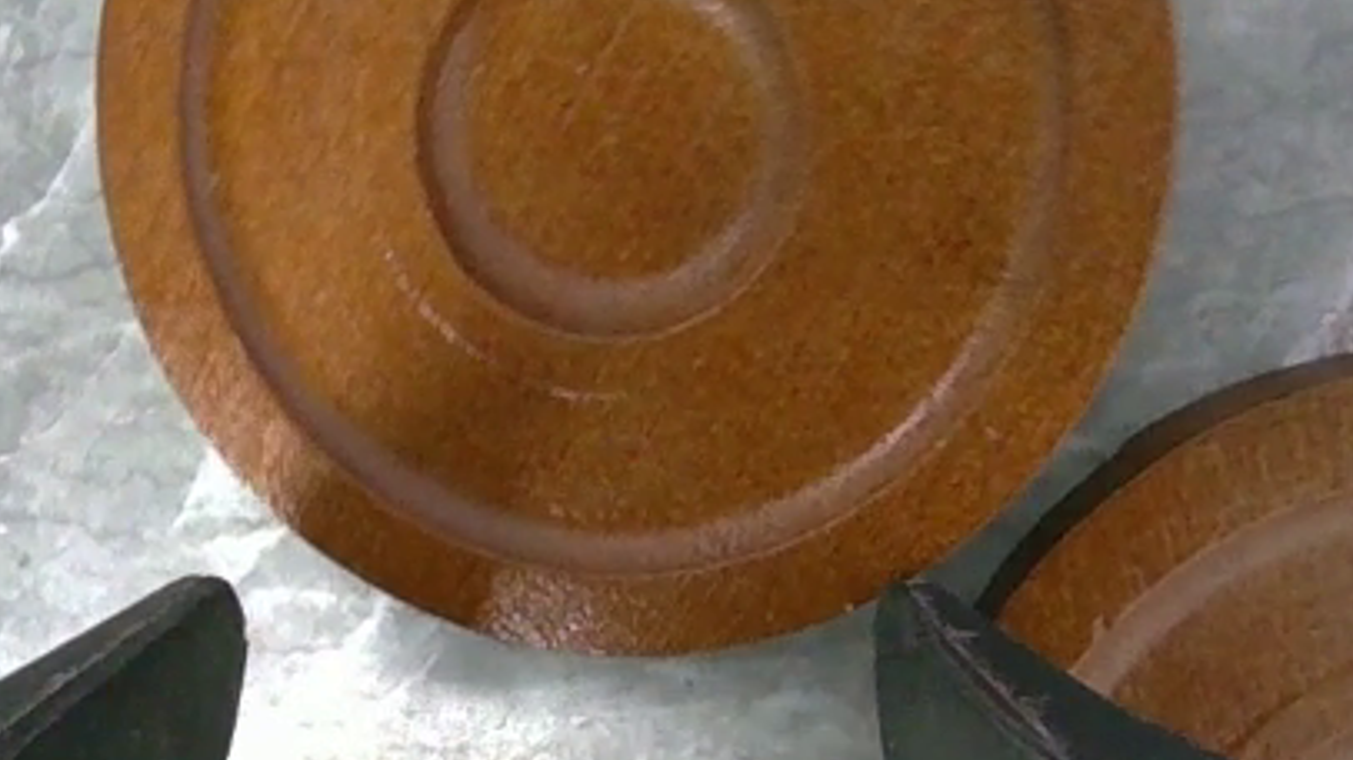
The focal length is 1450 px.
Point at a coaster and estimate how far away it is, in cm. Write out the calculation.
Location: (641, 51)
Opposite edges: (101, 145), (1171, 145)
Size in the image = 1171 - 101 = 1070 px
Actual size: about 11.1 cm
Distance from the camera = focal length * actual size / size in the image = 1450 * 11.1 / 1070 = 15.0 cm
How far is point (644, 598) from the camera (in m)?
0.155
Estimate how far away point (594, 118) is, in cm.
14.7
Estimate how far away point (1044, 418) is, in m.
0.142
